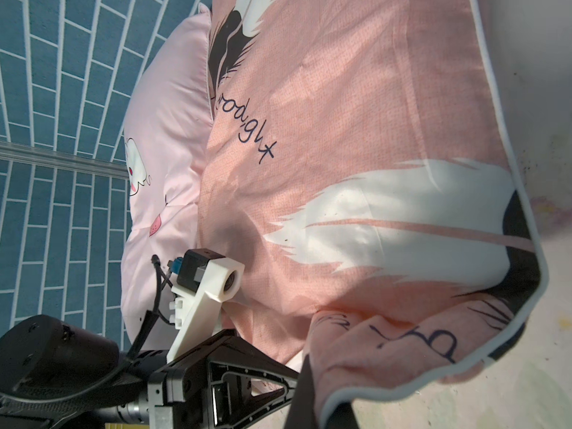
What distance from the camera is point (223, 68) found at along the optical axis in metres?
0.35

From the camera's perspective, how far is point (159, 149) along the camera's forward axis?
44.6 cm

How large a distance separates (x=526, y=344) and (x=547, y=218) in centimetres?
8.3

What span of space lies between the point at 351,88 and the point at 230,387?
23.1cm

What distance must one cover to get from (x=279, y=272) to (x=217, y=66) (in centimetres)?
30.7

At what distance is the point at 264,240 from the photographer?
226mm

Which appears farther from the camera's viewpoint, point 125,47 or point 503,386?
point 125,47

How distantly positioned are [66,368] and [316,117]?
249mm

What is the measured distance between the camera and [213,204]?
1.013ft

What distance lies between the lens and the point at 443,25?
14.8 centimetres

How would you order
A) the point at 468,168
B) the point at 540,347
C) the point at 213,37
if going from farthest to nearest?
the point at 213,37 > the point at 540,347 > the point at 468,168

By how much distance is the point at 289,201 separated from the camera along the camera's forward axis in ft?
0.69

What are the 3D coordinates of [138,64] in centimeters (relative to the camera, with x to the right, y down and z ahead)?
(-31.0, -29.7, 56.7)

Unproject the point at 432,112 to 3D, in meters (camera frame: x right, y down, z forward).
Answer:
(0.087, -0.056, 0.138)

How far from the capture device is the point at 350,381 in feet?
0.24

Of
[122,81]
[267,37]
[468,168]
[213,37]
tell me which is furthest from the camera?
[122,81]

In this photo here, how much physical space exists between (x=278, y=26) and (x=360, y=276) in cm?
26.3

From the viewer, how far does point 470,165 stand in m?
0.12

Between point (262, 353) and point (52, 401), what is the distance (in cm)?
14.0

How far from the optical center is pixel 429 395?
0.20 m

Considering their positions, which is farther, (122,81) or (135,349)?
(122,81)

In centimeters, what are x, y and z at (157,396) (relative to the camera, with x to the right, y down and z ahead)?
(-8.8, 11.7, 17.9)
